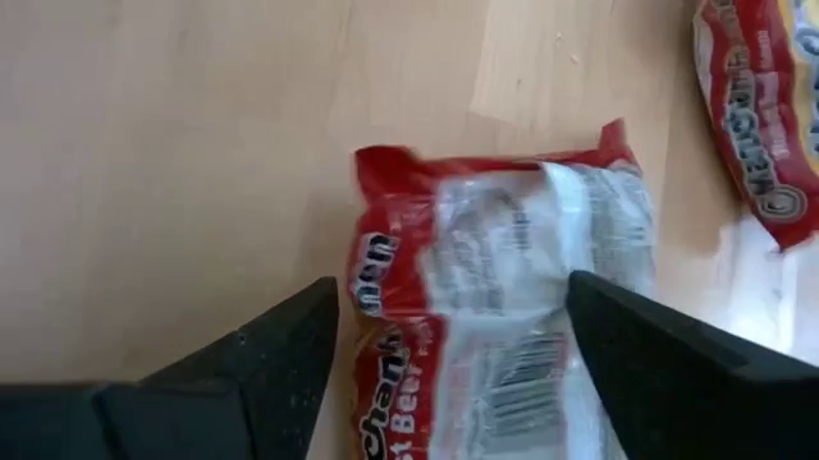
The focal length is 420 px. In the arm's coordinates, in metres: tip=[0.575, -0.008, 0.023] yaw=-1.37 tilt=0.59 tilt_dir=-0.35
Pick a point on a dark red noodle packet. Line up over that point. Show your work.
Dark red noodle packet: at (498, 281)
Going straight down, the gripper lands at: (446, 301)
Offset right in the picture ≈ 0.008 m
Offset up in the picture ≈ 0.004 m
Picture right, in the arm's axes = (cos(yaw), sin(yaw)) = (cos(-1.37), sin(-1.37)) = (0.199, -0.980)
Picture up, in the arm's axes = (-sin(yaw), cos(yaw)) = (0.980, 0.199)
Move = offset right · picture right + offset up · picture up = 0.008 · (0.199, -0.980) + 0.004 · (0.980, 0.199) = (0.006, -0.007) m
New position = tip + move = (0.575, -0.008) + (0.006, -0.007) = (0.581, -0.015) m
Distance to move = √(0.006² + (-0.007)²) = 0.009 m
Lined up before the move (within 0.02 m)? 0.009 < 0.02, so yes
